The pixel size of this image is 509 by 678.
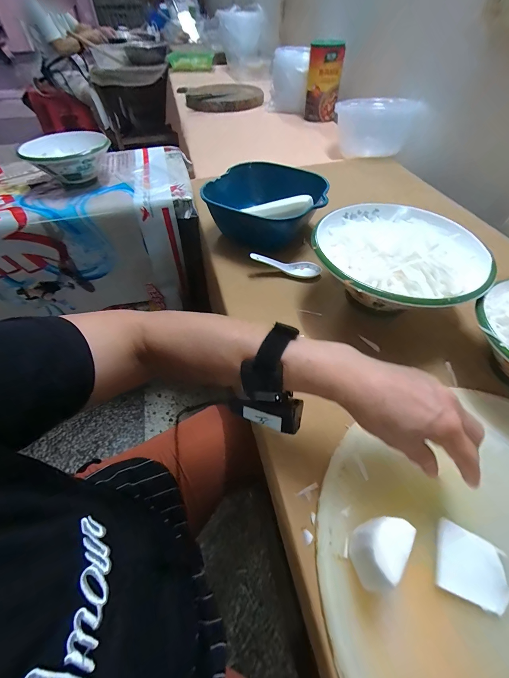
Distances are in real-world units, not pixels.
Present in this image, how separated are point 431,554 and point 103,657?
1.162 feet

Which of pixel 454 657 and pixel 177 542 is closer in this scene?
pixel 454 657

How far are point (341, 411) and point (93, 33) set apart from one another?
232.3 cm

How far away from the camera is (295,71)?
1063mm

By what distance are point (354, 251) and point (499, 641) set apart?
0.395 m

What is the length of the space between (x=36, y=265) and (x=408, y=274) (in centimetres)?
75.2

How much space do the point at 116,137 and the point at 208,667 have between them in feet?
8.905

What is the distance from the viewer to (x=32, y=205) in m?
0.616

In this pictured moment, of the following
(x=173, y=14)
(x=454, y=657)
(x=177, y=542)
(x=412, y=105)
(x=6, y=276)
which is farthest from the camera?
(x=173, y=14)

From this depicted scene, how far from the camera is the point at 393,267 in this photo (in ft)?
1.211

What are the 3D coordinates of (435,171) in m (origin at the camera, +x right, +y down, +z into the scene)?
(0.503, -0.465, 0.794)

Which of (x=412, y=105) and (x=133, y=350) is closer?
(x=133, y=350)

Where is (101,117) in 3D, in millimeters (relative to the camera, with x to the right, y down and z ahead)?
(-969, -1401, 1808)

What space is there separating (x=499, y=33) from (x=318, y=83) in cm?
56.9

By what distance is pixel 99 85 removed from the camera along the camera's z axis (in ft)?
5.707

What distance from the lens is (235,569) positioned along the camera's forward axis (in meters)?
0.801

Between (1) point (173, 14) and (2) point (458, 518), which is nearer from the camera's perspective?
(2) point (458, 518)

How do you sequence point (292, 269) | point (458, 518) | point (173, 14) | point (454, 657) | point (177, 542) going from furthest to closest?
1. point (173, 14)
2. point (292, 269)
3. point (177, 542)
4. point (458, 518)
5. point (454, 657)

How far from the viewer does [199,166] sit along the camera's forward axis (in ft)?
3.261

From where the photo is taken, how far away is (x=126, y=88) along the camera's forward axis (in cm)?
177.7

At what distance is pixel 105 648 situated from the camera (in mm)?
310

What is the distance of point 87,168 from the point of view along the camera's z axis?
2.100ft

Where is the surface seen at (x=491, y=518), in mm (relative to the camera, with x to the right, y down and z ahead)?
(223, 169, 269)
